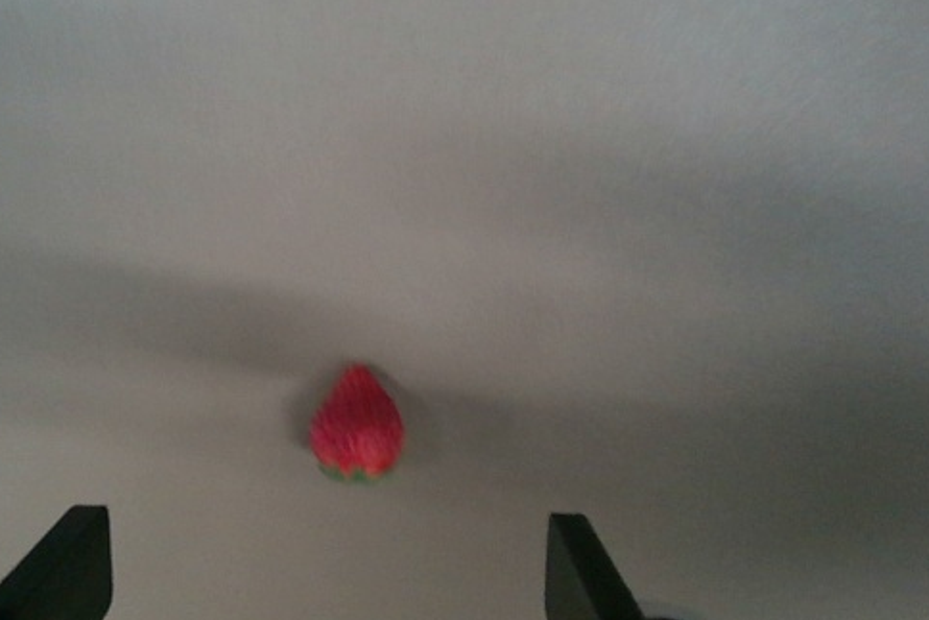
In the end effector's own frame, reaching the red strawberry takes a move of 0.3 cm right, 0.4 cm up and 8.4 cm forward.
